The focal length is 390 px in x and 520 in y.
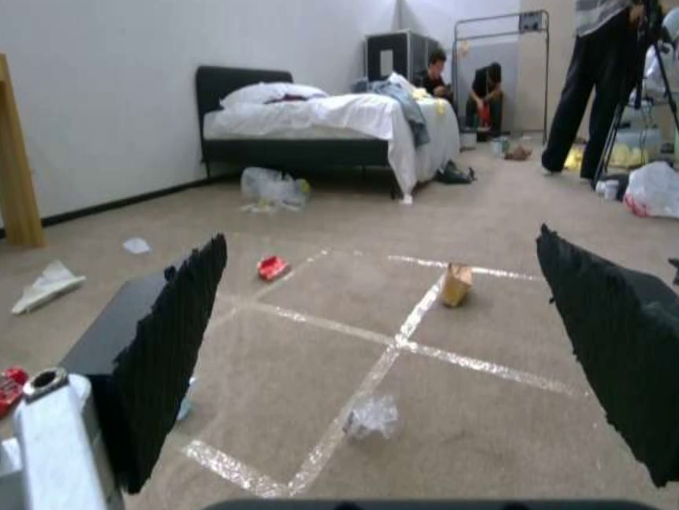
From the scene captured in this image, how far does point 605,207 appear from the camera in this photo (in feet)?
7.506

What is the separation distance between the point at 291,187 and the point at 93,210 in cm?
146.3

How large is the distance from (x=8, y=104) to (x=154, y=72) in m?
1.277

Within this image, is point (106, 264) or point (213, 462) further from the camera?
point (106, 264)

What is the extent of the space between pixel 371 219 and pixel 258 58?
101.56 inches

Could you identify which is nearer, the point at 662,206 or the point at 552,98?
the point at 662,206

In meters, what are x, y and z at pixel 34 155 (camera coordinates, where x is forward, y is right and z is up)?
(2.528, -1.970, 0.484)

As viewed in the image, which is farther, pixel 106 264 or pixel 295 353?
pixel 106 264

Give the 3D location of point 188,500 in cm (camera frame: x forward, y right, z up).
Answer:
(72.4, -28.1, -34.3)

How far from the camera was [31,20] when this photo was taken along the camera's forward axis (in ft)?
8.141

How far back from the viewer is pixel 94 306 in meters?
1.500

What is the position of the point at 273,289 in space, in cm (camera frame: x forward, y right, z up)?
(154.3, -26.3, -10.2)

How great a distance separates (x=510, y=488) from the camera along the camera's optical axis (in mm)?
688

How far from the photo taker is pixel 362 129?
2790 mm

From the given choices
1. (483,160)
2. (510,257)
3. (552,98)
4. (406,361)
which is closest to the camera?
(406,361)

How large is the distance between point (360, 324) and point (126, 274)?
1.170 metres

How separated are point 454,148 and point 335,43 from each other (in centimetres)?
257.7

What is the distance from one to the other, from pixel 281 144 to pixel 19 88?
1.696 meters

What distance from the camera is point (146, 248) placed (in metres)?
2.056

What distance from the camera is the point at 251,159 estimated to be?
11.232 ft

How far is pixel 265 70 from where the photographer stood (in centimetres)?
426.0

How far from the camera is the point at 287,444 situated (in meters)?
0.831

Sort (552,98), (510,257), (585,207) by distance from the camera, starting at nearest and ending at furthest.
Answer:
(510,257)
(585,207)
(552,98)
